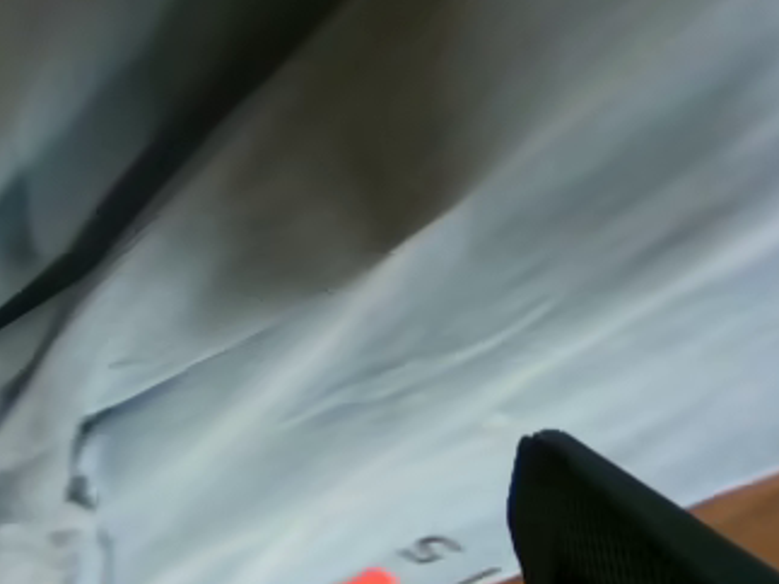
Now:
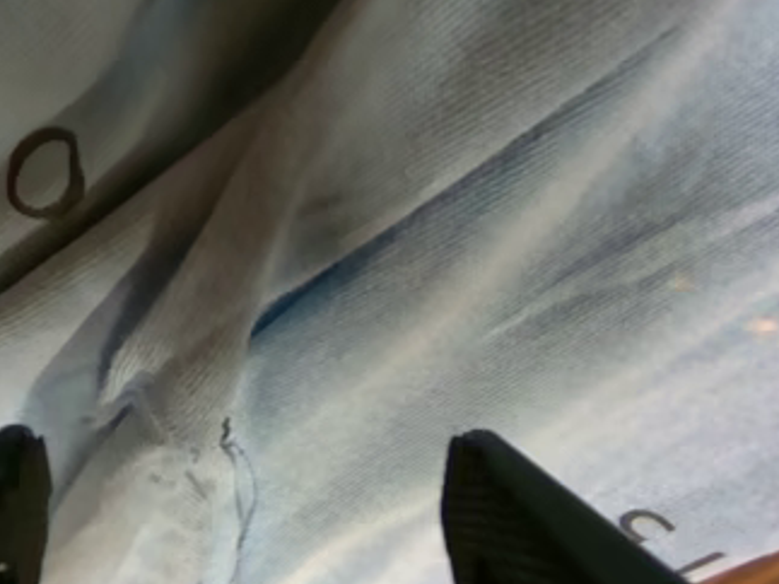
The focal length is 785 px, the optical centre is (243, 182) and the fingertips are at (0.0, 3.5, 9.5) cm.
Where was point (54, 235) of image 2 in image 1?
out of view
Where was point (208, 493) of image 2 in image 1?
[69, 537]
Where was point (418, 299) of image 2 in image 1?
[219, 407]
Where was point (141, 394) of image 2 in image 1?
[2, 477]
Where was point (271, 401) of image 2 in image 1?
[115, 470]
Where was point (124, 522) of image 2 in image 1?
[5, 561]
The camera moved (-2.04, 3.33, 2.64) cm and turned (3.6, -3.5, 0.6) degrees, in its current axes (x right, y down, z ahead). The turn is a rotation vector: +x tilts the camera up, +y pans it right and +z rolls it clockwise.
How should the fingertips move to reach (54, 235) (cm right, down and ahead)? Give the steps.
Same point in image 1: out of view, so can't triangulate
Depth ≈ 11.8 cm
Right of the camera = (x - centre x) × depth / focal length = (54 - 243) × 11.8 / 785 = -2.8 cm
Down from the camera = (y - centre y) × depth / focal length = (235 - 182) × 11.8 / 785 = 0.8 cm
From the fingertips = (right, down, depth) - fingertips = (-2.8, 0.8, 11.8) - (0.0, 3.5, 9.5) = (-2.8, -2.7, 2.3) cm
Between the fingers? no
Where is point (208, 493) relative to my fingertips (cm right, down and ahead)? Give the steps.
Same point in image 1: (69, 537)
Lens distortion: small
Without the rotation = (69, 537) rotated by (-3.6, 3.5, -0.6) degrees = (118, 595)
Disparity in y = 595 - 493 = 102 px
Pixels from centre = 595 - 182 = 413 px
Depth = (focal length × move down - pixels from centre × move ahead) / disparity = (785 × 3.33 - 413 × 2.64) / 102 = (2614.05 - 1090.32) / 102 = 1523.73 / 102 = 14.9 cm
Right of the camera = (x - centre x) × depth / focal length = (208 - 243) × 14.9 / 785 = -0.7 cm
Down from the camera = (y - centre y) × depth / focal length = (493 - 182) × 14.9 / 785 = 5.9 cm
From the fingertips = (right, down, depth) - fingertips = (-0.7, 5.9, 14.9) - (0.0, 3.5, 9.5) = (-0.7, 2.4, 5.4) cm
Between the fingers? no
